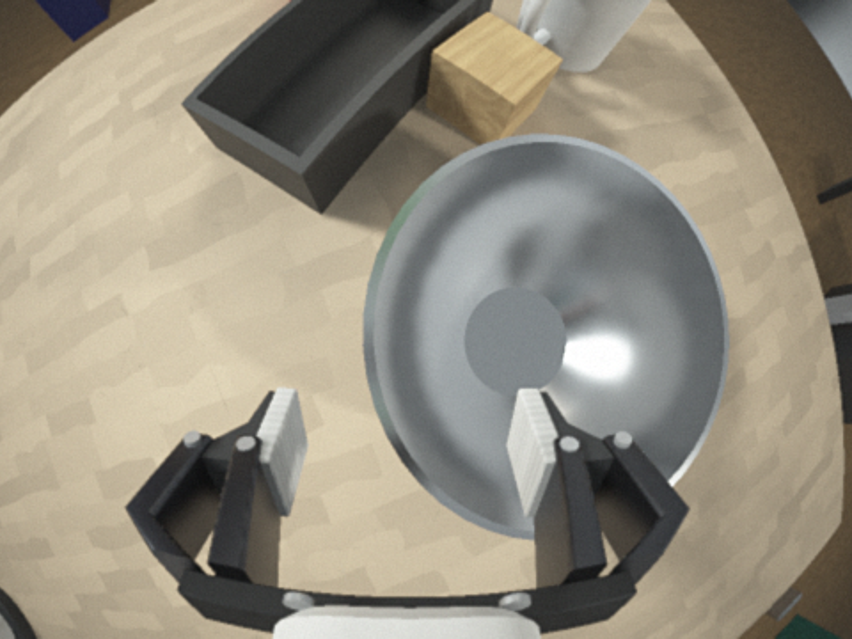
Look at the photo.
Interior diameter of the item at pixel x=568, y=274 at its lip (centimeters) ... 15.4
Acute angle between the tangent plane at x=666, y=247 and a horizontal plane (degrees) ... 82
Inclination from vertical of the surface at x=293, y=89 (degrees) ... 90
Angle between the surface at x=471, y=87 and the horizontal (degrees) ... 89
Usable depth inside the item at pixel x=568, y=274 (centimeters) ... 8.4
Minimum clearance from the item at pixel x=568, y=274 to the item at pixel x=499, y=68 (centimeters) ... 4.1
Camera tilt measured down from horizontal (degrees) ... 83
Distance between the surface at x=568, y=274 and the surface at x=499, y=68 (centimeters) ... 12.2
